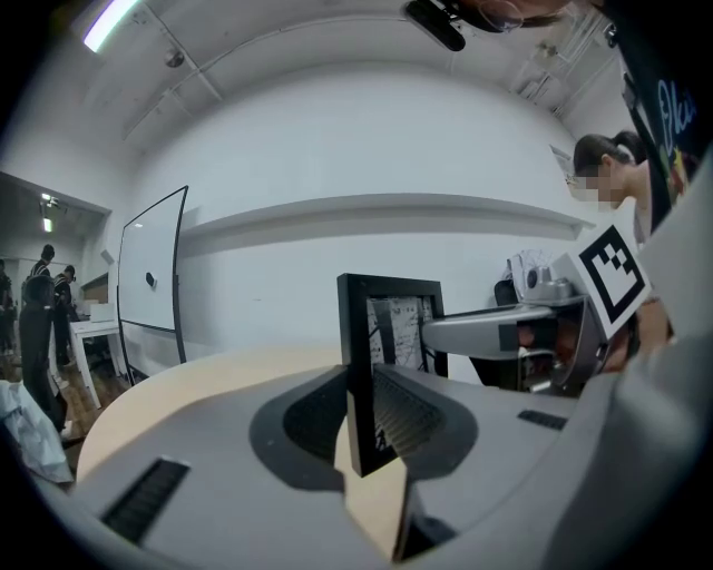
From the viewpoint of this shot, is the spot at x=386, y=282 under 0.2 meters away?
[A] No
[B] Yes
[B] Yes
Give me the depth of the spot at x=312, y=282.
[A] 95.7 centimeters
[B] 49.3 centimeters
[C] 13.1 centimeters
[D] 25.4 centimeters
[A] 95.7 centimeters
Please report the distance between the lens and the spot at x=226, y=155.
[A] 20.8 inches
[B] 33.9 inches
[B] 33.9 inches
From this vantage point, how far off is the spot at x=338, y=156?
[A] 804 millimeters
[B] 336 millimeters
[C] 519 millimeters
[A] 804 millimeters
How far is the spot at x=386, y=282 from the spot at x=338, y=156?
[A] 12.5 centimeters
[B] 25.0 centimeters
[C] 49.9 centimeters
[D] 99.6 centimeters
[D] 99.6 centimeters
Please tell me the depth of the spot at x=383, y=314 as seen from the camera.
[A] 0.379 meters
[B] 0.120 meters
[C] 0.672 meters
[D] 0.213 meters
[B] 0.120 meters
